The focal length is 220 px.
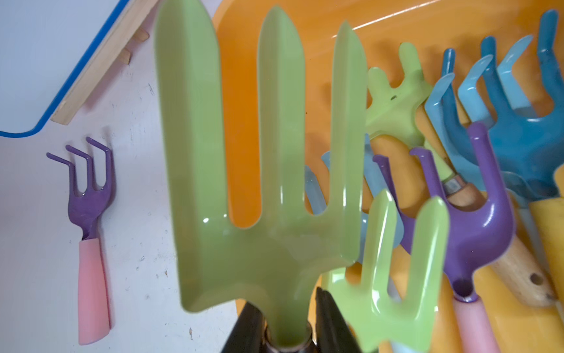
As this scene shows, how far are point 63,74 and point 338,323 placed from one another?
0.330 metres

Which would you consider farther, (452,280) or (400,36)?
(400,36)

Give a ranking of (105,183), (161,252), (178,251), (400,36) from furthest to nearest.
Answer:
(105,183)
(161,252)
(400,36)
(178,251)

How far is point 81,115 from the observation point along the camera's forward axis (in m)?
0.292

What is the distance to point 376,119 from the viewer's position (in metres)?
0.180

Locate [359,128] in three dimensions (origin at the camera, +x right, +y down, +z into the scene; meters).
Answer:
(0.030, -0.017, 0.084)

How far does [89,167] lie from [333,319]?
330mm

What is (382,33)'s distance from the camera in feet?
0.631

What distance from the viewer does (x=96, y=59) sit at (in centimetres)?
23.4

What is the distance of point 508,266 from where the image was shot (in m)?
0.137

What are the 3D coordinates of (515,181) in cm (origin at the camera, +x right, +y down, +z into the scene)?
(15.8, 0.3, 14.4)

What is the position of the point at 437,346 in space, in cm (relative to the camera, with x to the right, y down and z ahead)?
(11.9, 12.2, 16.2)

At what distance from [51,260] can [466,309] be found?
44.2 cm

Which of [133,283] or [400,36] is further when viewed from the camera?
[133,283]

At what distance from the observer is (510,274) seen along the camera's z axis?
0.450 ft

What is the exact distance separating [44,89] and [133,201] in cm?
13.6

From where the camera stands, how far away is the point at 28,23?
0.197 metres

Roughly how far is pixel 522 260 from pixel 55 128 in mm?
499

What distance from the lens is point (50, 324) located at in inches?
10.99

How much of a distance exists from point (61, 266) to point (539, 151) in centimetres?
48.6

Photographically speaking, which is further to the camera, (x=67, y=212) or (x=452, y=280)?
(x=67, y=212)

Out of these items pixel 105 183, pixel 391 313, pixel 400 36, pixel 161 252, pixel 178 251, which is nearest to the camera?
pixel 178 251

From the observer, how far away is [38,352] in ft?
0.923
